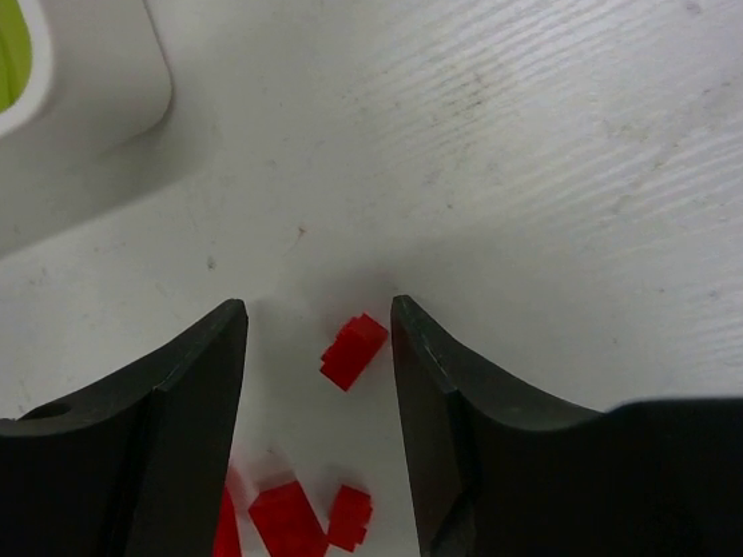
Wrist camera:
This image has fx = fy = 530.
I want to know how far the tiny red lego @ (350, 516) is from the camera. I need it in cm.
=> 16.0 cm
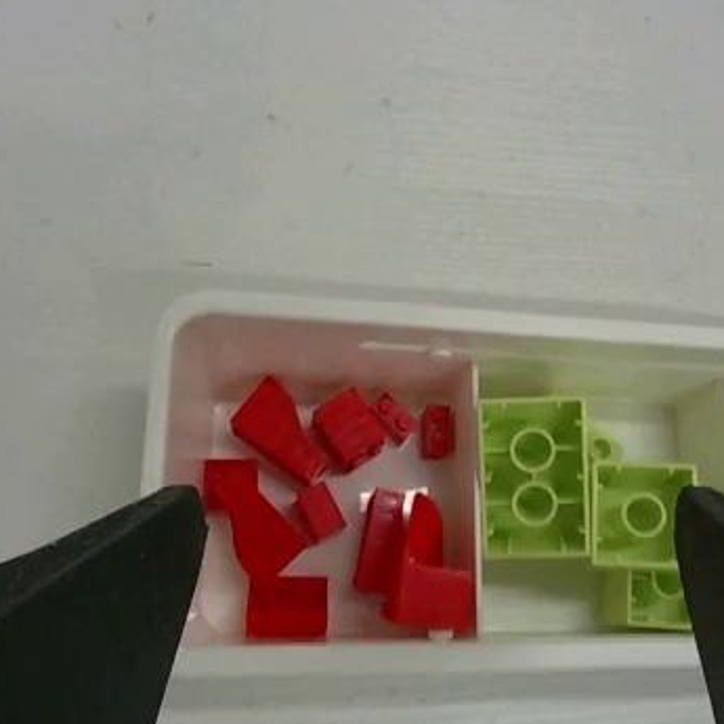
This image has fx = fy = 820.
I want to know how far the tiny red lego @ (263, 422) is from the camera. I need it in cm.
=> 25.5 cm
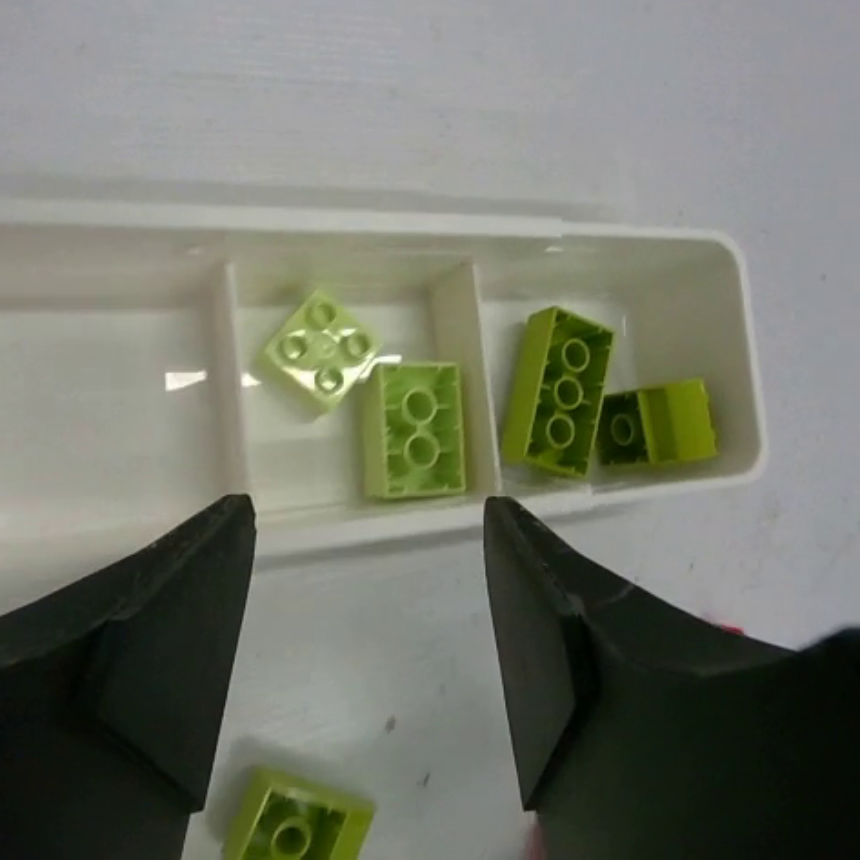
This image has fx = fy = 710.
I want to know how far the white container tray @ (71, 397) is from the camera. I need it in cm.
=> 23.5 cm
